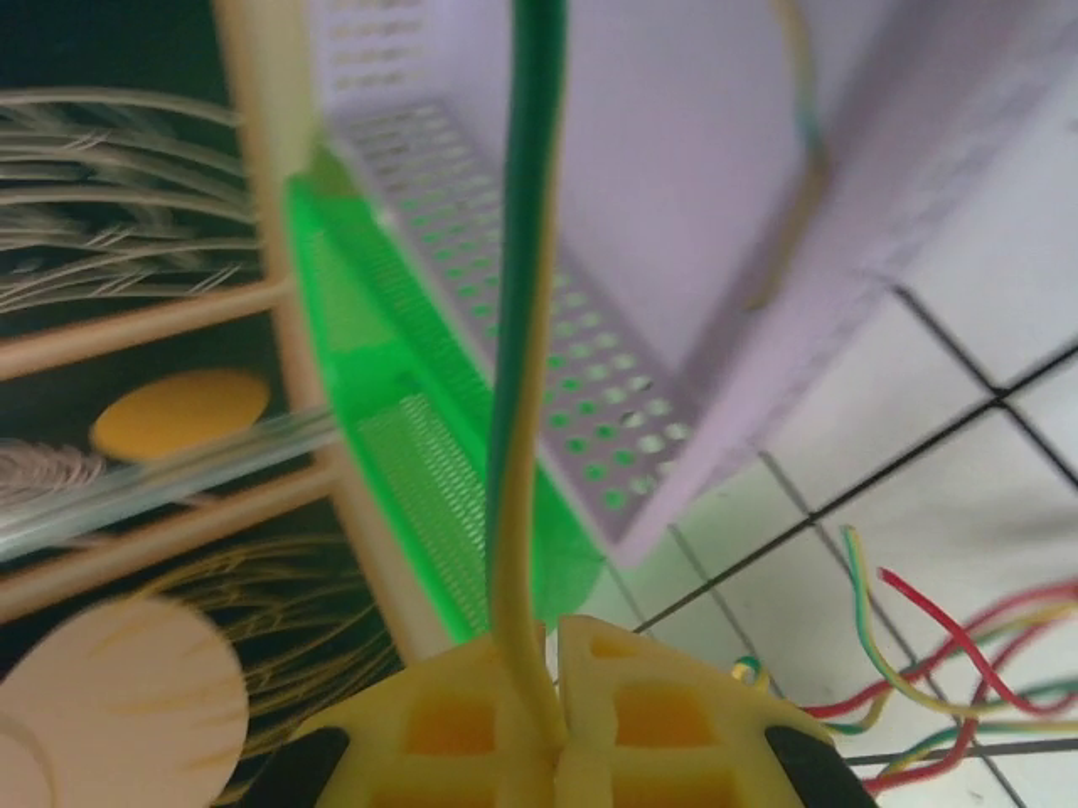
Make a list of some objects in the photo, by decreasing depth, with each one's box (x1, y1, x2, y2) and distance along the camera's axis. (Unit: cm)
- clear plastic tube: [0, 409, 339, 562]; 76.8 cm
- yellow oval object: [91, 369, 270, 461]; 73.5 cm
- beige round object: [0, 598, 248, 808]; 69.0 cm
- green plastic basket: [288, 152, 603, 641]; 64.3 cm
- red wire: [864, 623, 1078, 795]; 29.2 cm
- white plastic basket: [310, 0, 1078, 562]; 26.7 cm
- red wire: [879, 569, 1061, 717]; 25.1 cm
- red wire: [803, 579, 1078, 719]; 19.6 cm

